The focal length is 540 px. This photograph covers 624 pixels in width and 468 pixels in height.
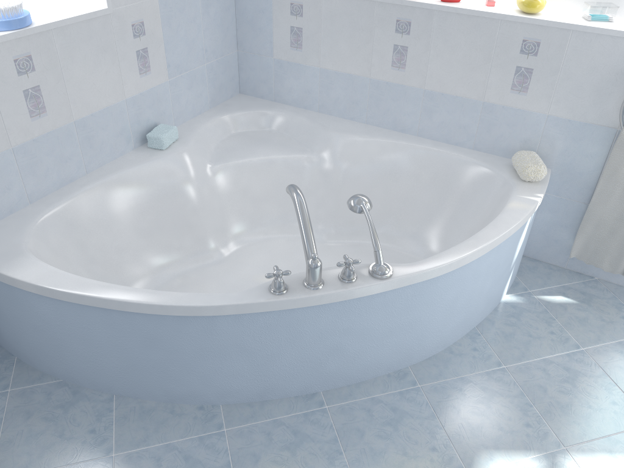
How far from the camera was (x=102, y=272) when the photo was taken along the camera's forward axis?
2.03 m

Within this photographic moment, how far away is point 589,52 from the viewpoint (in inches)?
76.2

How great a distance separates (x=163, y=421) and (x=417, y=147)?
1498 mm

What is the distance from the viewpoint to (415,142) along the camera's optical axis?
2.38 metres

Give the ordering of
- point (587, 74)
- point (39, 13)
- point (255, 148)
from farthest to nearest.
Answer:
point (255, 148) → point (587, 74) → point (39, 13)

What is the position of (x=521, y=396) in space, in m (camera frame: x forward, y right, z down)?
(1.82, 0.71, 0.55)

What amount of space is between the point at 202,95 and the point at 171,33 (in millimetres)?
359

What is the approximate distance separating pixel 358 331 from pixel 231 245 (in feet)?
2.96

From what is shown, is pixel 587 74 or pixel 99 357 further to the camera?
pixel 587 74

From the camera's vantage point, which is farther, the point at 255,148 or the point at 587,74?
the point at 255,148

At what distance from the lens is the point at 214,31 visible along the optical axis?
248cm

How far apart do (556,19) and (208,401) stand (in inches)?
71.0

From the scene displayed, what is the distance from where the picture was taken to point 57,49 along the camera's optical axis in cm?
180

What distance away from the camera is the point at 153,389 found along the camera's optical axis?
5.69 feet

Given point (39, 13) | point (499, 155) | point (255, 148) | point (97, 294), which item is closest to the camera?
point (97, 294)

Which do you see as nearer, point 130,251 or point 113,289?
point 113,289

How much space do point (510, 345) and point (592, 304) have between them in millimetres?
471

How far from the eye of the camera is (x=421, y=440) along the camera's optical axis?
168 centimetres

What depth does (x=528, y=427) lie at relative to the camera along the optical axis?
172 centimetres

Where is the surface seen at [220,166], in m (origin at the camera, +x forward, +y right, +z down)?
(2.35, -0.40, -0.30)

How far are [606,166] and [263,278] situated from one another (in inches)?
55.1

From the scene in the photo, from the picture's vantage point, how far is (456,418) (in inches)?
68.7

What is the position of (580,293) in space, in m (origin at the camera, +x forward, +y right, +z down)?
(2.26, 1.12, 0.25)
